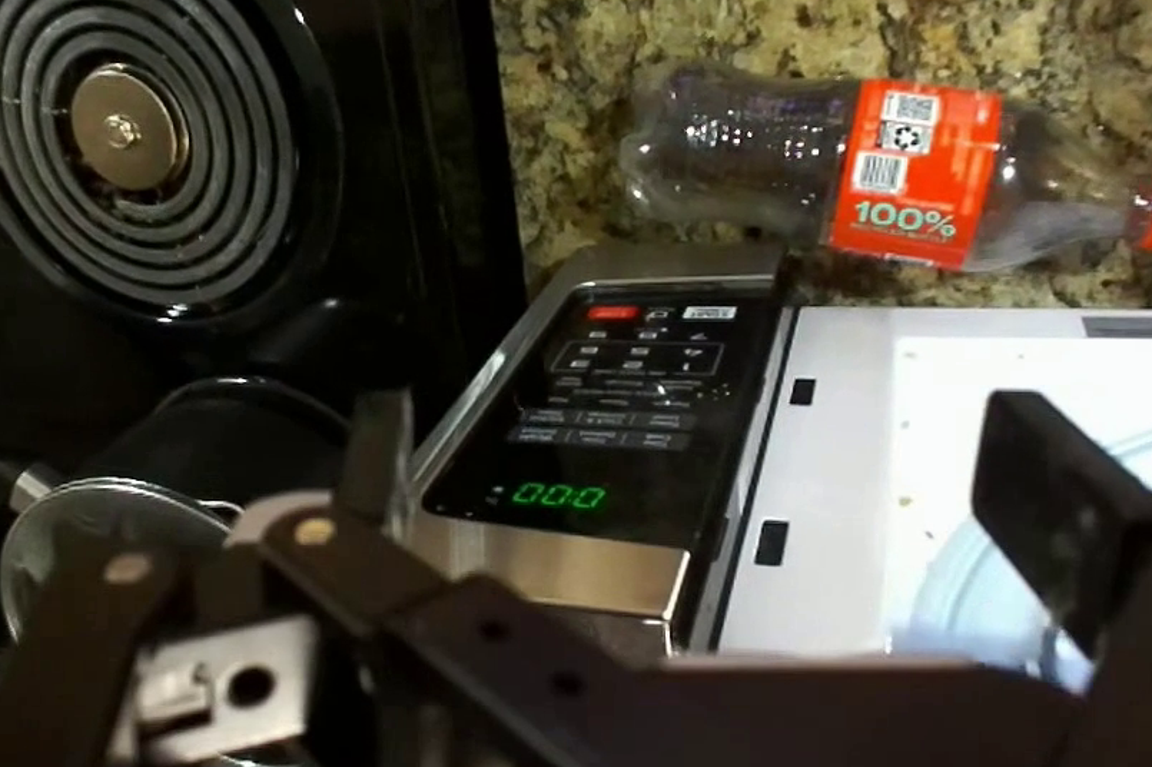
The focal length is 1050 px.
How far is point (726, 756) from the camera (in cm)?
7.5
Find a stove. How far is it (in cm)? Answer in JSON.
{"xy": [36, 158], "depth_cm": 54.5}
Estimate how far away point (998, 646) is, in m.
0.47
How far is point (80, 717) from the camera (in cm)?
8.7
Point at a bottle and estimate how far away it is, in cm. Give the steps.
Position in the image: (933, 175)
Opposite edges: (903, 259), (924, 85)
Apparent span = √((924 − 903)² + (259 − 85)²) = 175 px
Actual span ≈ 6.7 cm
Depth = focal length × actual span ÷ apparent span = 1050 × 6.7 ÷ 175 = 40.2 cm
